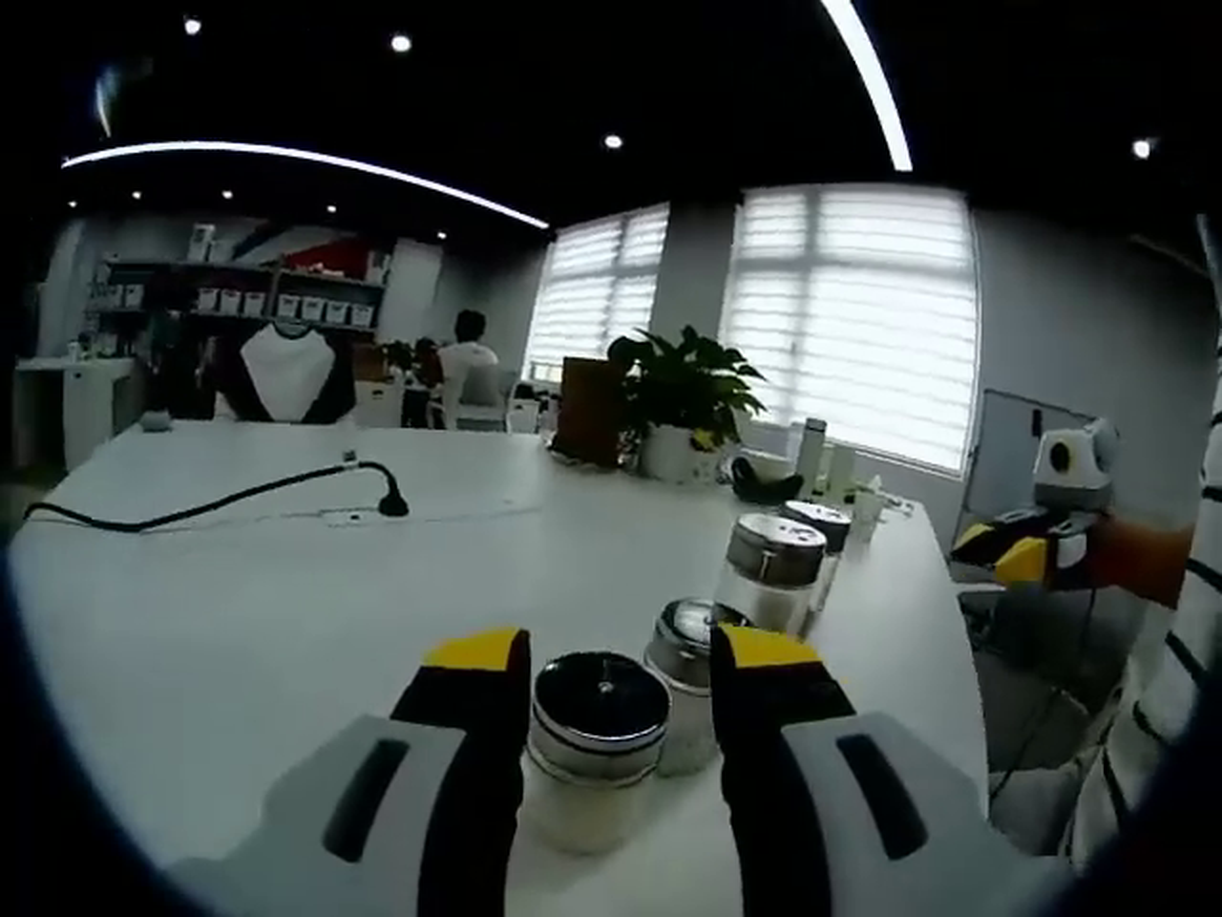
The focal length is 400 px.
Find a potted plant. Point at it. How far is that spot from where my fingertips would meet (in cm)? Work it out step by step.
Where the fingertips would meet: pixel (616, 608), depth ≈ 12.4 cm
Potted plant: pixel (684, 390), depth ≈ 89.6 cm
Forward = object depth - fingertip depth = 89.6 - 12.4 = 77.2 cm
Right of the fingertips ≈ 13.9 cm
Down from the fingertips ≈ -19.2 cm
Straight-line distance = sqrt(forward^2 + right^2 + down^2) = sqrt(77.2^2 + 13.9^2 + (-19.2)^2) = 80.8 cm
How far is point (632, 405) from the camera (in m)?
0.925
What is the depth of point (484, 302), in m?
4.936
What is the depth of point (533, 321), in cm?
419.8
